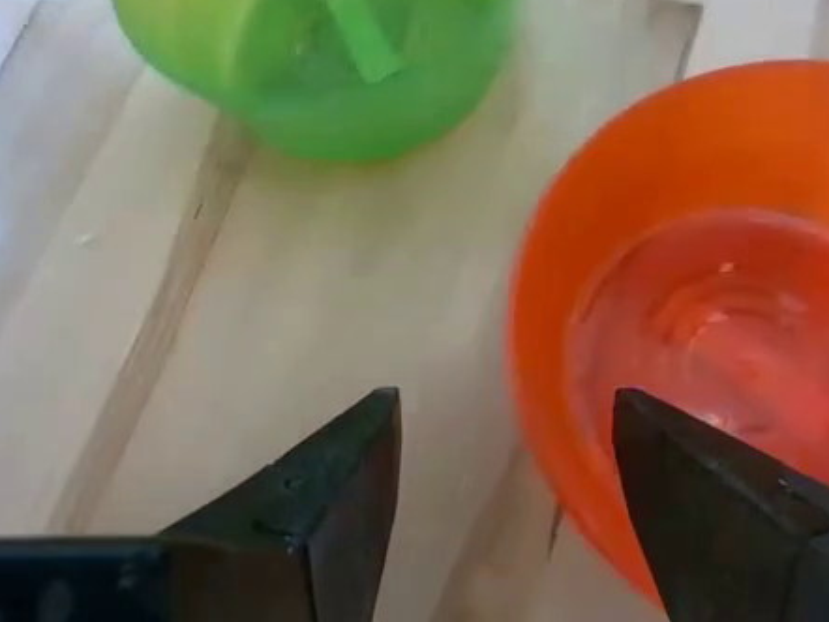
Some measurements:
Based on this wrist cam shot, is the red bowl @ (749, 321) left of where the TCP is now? No
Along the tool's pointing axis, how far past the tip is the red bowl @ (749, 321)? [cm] About 5.0cm
